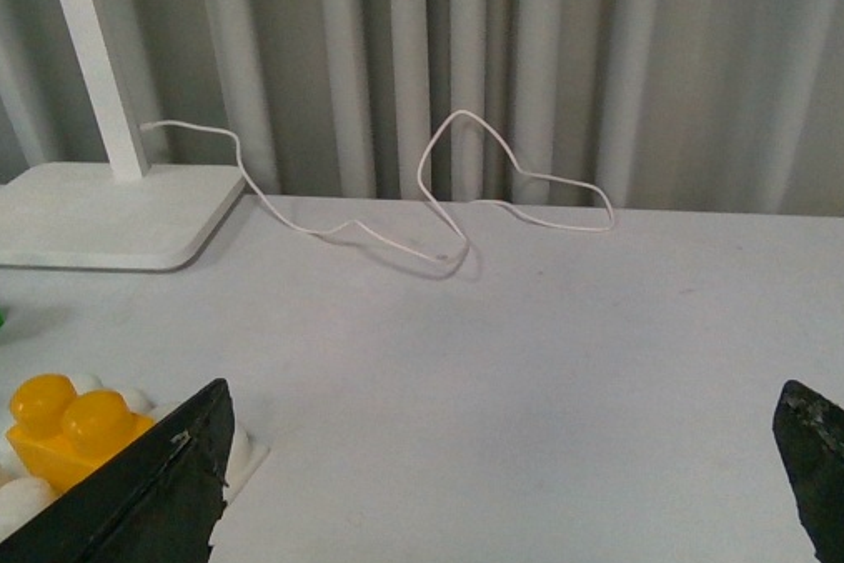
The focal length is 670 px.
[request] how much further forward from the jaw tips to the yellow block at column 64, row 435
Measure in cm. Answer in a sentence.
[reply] Looking down the gripper's axis, the fingertips are behind the yellow block at column 64, row 435 by 12.9 cm.
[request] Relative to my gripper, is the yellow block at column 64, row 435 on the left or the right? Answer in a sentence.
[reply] The side of the gripper that the yellow block at column 64, row 435 is on is the left.
